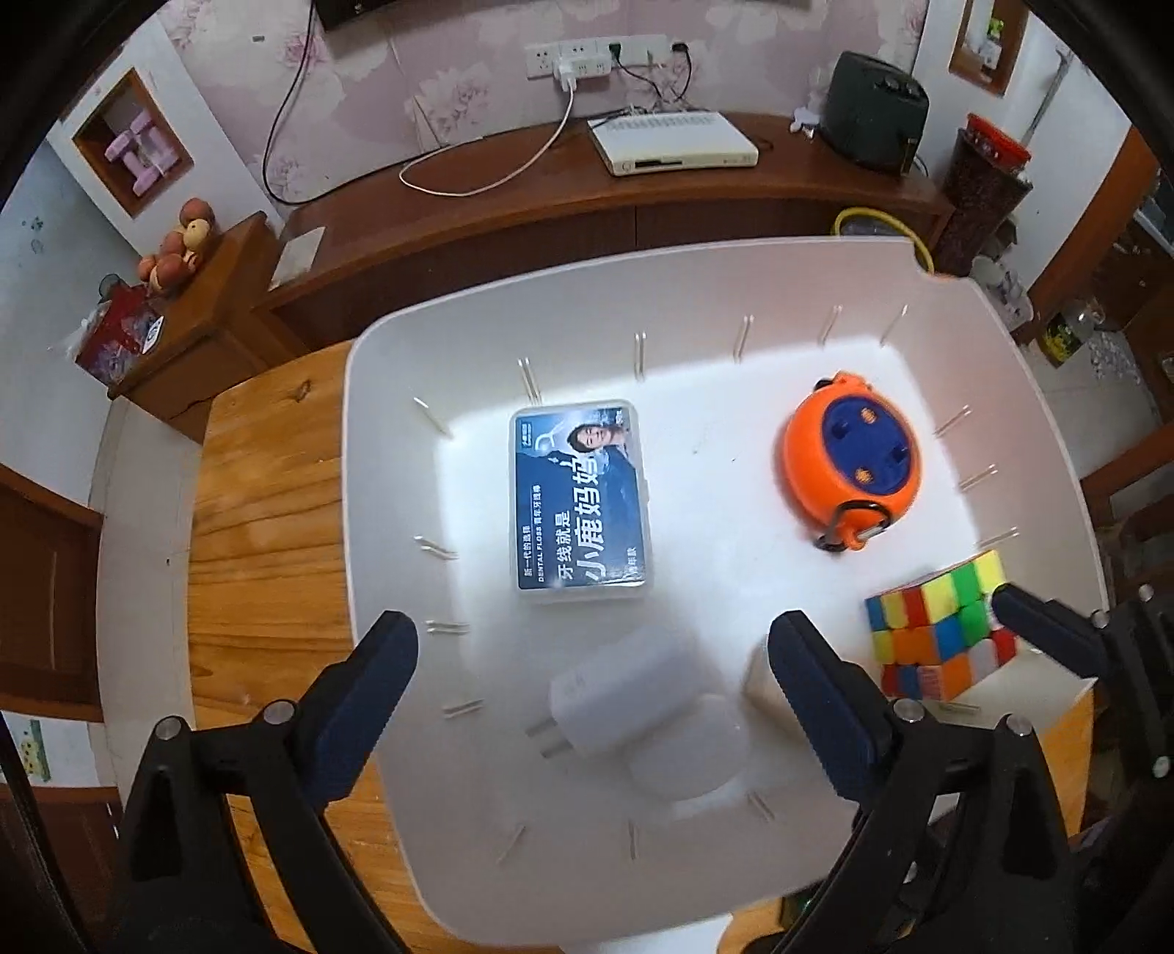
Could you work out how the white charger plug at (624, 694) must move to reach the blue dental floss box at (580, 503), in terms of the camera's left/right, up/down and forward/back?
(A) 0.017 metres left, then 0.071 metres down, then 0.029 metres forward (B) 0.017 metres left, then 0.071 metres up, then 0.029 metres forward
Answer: B
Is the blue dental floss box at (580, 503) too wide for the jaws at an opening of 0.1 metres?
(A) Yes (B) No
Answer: B
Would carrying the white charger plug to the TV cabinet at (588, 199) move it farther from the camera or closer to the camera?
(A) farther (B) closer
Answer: A
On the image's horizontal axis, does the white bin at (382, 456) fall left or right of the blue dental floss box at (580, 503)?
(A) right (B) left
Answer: B
